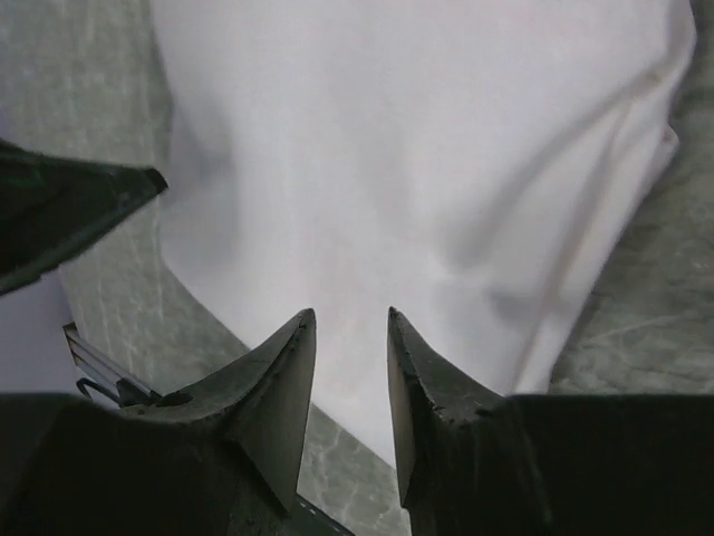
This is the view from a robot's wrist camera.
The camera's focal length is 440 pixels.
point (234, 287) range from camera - 301 millimeters
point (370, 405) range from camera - 244 millimeters
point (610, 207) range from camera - 146 millimeters
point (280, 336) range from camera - 114 millimeters
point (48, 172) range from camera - 208 millimeters
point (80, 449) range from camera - 33 millimeters
